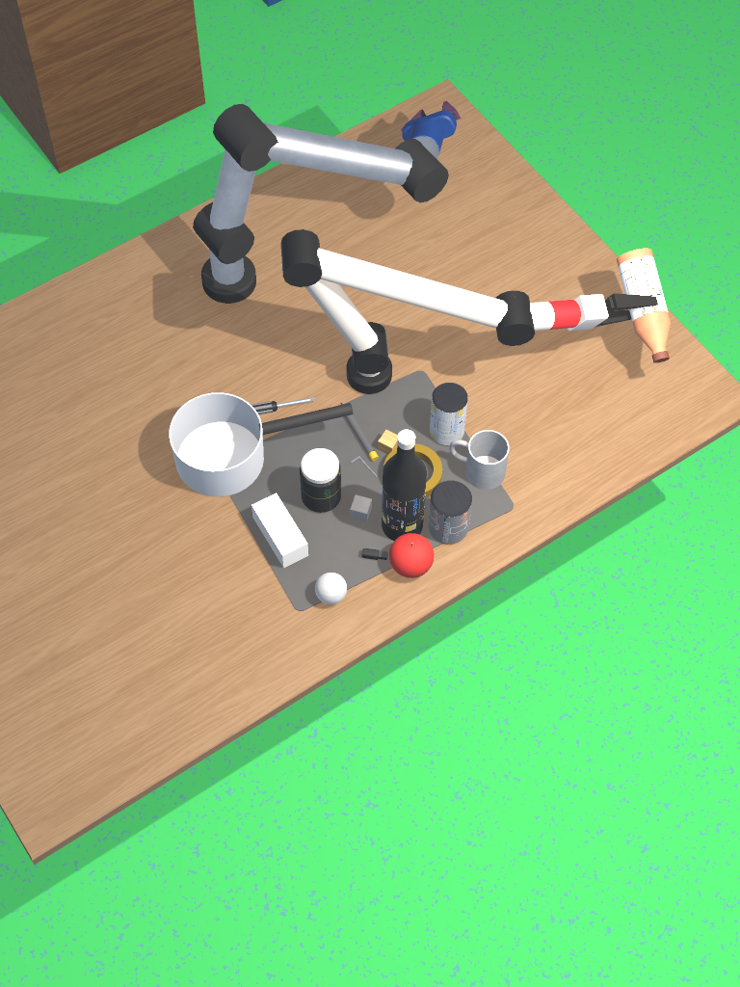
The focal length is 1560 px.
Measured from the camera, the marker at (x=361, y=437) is 2.9 m away.
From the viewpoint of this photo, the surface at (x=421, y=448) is 2.9 m away.
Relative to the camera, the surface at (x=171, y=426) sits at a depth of 2.9 m.
